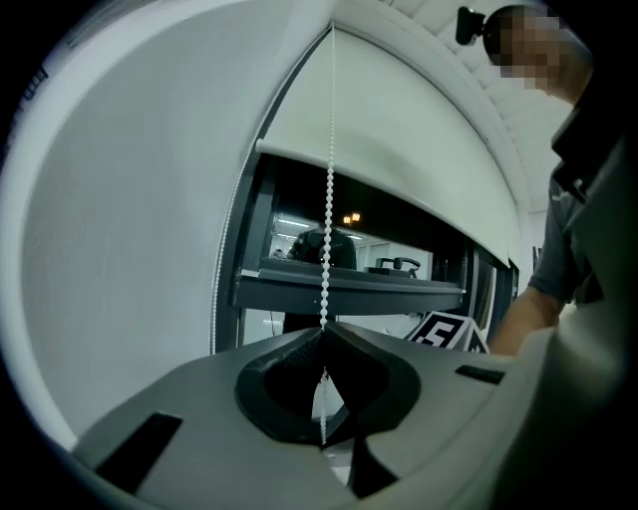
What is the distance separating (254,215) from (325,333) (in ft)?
0.863

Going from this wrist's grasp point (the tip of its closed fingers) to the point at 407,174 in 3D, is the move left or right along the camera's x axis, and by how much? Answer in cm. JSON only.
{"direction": "right", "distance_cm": 20.4}

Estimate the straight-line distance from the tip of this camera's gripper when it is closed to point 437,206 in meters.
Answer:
0.416

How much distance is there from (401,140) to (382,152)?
0.112 metres

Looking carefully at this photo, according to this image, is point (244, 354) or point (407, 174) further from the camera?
point (407, 174)

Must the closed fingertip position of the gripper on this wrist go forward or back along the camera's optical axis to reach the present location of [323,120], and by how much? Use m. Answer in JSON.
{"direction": "forward", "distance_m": 0.154}

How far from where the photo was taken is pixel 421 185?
0.317m

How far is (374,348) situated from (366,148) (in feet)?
1.178

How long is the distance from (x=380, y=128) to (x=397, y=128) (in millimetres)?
76

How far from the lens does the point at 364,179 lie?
0.901ft

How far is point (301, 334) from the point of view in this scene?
87 millimetres

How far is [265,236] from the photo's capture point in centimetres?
29.1

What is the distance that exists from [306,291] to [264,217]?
175mm

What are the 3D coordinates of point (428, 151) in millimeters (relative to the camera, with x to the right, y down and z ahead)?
(342, -321, 356)

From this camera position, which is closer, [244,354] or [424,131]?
[244,354]

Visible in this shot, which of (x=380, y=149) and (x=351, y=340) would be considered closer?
(x=351, y=340)

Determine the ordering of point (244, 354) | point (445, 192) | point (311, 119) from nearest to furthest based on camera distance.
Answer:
point (244, 354) → point (311, 119) → point (445, 192)

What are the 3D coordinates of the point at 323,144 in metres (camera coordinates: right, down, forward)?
(0.009, -0.212, 0.255)

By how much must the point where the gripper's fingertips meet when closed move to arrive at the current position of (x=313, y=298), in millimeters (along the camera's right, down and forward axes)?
(-20, 43, 205)

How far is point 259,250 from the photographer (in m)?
0.283

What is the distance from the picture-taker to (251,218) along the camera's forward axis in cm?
28.0

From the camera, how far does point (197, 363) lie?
0.155 feet

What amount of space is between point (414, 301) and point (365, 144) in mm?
464

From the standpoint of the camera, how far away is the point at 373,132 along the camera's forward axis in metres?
0.296

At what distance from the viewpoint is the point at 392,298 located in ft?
1.295

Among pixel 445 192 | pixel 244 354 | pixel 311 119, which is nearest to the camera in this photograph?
pixel 244 354

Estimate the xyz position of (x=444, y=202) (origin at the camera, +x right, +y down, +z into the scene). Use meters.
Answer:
(0.358, -0.146, 0.345)
